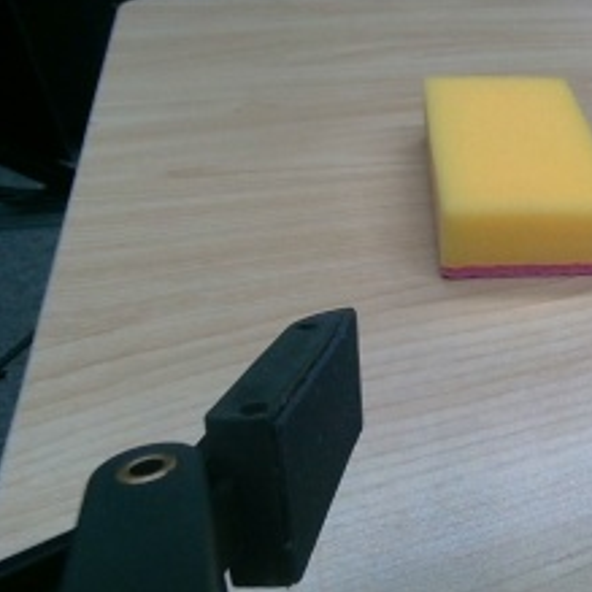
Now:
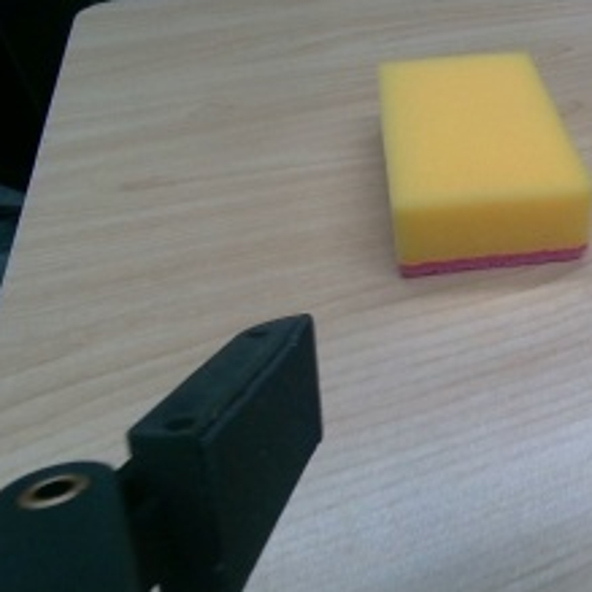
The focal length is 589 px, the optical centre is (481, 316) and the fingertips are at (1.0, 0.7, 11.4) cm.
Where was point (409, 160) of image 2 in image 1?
[456, 169]
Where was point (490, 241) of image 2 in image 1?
[529, 251]
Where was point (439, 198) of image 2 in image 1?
[486, 206]
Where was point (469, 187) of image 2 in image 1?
[514, 198]
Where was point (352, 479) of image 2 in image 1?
[399, 462]
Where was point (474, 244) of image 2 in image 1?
[514, 253]
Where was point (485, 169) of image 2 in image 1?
[529, 182]
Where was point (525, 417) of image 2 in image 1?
[560, 415]
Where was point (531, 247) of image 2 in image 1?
[565, 259]
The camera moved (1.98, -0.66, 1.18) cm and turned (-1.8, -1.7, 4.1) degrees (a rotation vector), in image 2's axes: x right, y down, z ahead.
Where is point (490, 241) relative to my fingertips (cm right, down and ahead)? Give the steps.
Same point in image 1: (529, 251)
Lens distortion: small
Without the rotation = (529, 251) rotated by (1.8, 1.7, -4.1) degrees = (541, 228)
Disparity in x = 541 - 490 = 51 px
Pixels from centre = 541 - 481 = 60 px
Depth = (focal length * move right - pixels from centre * move ahead) / disparity = (589 * 1.98 - 60 * 1.18) / 51 = (1166.22 - 70.8) / 51 = 1095.42 / 51 = 21.5 cm
Right of the camera = (x - centre x) * depth / focal length = (490 - 481) * 21.5 / 589 = 0.3 cm
Down from the camera = (y - centre y) * depth / focal length = (241 - 316) * 21.5 / 589 = -2.7 cm
Offset = (right, down, depth) - fingertips = (0.3, -2.7, 21.5) - (1.0, 0.7, 11.4) = (-0.7, -3.4, 10.1) cm
Between the fingers? no
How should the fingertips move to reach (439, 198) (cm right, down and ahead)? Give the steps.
Same point in image 1: (486, 206)
Lens distortion: small
Without the rotation = (486, 206) rotated by (1.8, 1.7, -4.1) degrees = (495, 186)
Disparity in x = 495 - 439 = 56 px
Pixels from centre = 495 - 481 = 14 px
Depth = (focal length * move right - pixels from centre * move ahead) / disparity = (589 * 1.98 - 14 * 1.18) / 56 = (1166.22 - 16.52) / 56 = 1149.7 / 56 = 20.5 cm
Right of the camera = (x - centre x) * depth / focal length = (439 - 481) * 20.5 / 589 = -1.5 cm
Down from the camera = (y - centre y) * depth / focal length = (198 - 316) * 20.5 / 589 = -4.1 cm
Offset = (right, down, depth) - fingertips = (-1.5, -4.1, 20.5) - (1.0, 0.7, 11.4) = (-2.5, -4.8, 9.1) cm
Between the fingers? no
